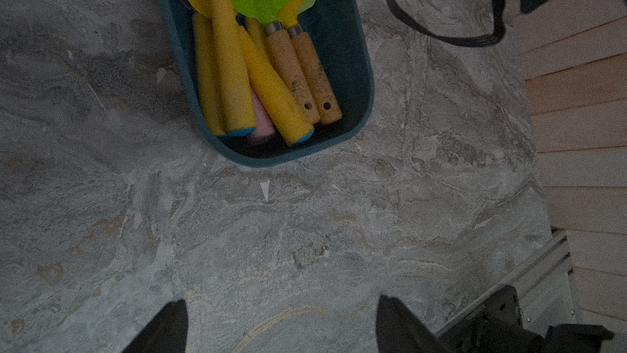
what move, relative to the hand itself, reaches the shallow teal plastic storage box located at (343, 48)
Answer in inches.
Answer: right by 2; up by 2; forward by 8
